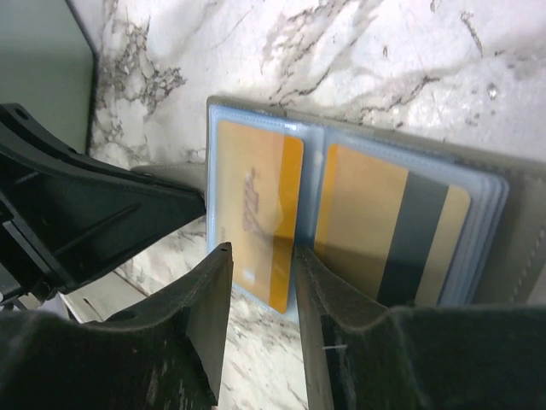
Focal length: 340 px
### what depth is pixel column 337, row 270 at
approximately 13.2 cm

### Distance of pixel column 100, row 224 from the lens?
approximately 17.5 cm

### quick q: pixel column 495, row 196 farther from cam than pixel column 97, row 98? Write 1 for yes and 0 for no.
0

